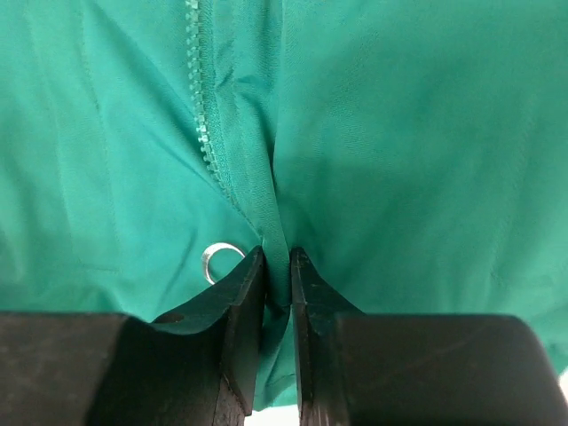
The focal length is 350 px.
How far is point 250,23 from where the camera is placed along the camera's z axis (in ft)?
0.39

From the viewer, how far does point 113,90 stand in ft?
0.42

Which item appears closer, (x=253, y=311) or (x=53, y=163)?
(x=253, y=311)

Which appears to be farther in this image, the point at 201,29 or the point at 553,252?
the point at 553,252

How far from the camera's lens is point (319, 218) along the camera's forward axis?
14.5 centimetres

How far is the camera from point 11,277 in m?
0.16

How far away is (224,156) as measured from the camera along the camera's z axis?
5.26 inches

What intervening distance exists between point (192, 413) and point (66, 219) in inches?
5.19

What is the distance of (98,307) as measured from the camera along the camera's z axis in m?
0.17

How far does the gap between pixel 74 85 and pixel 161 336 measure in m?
0.13

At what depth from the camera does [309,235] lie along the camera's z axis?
14.7 cm

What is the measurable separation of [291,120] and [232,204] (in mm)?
40

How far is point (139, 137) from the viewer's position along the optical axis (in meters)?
0.14

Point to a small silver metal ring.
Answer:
[223,259]

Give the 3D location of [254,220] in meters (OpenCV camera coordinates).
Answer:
(-0.015, 0.004, 0.139)

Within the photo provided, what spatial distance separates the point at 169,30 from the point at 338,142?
2.84 inches

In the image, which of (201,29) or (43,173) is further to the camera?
(43,173)

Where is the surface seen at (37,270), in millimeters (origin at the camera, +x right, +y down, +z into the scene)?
(-117, 28, 159)
